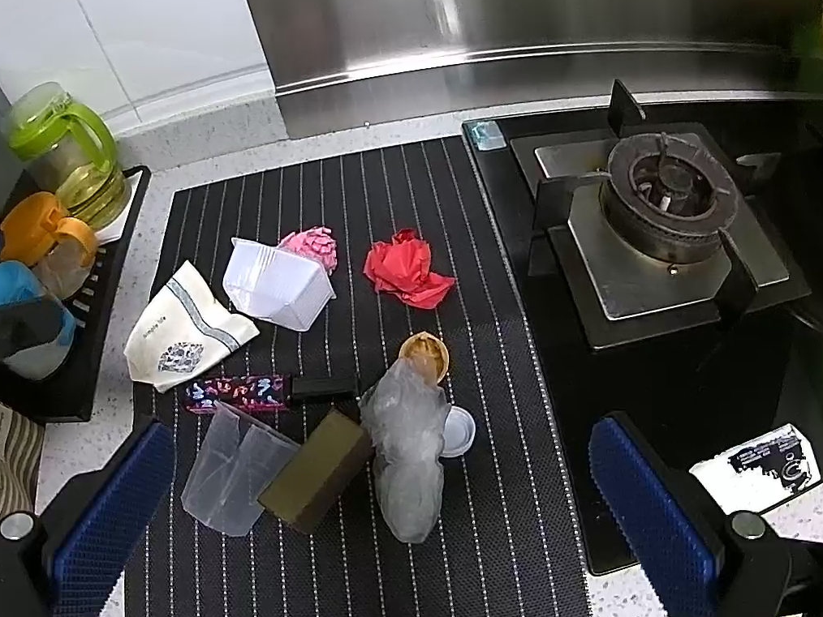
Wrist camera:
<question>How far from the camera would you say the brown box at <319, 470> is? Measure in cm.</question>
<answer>The brown box at <319, 470> sits about 25.5 centimetres away.</answer>
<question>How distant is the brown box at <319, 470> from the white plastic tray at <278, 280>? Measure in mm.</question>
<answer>My estimate is 138 millimetres.</answer>
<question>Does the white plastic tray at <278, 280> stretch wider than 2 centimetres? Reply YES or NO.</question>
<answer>YES</answer>
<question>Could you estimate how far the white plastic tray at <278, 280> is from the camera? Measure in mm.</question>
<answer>Estimated at 339 millimetres.</answer>
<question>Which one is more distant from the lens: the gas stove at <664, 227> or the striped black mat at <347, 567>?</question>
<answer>The gas stove is the more distant one.</answer>
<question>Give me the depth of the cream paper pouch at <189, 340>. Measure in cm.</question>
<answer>It's 34.8 centimetres away.</answer>
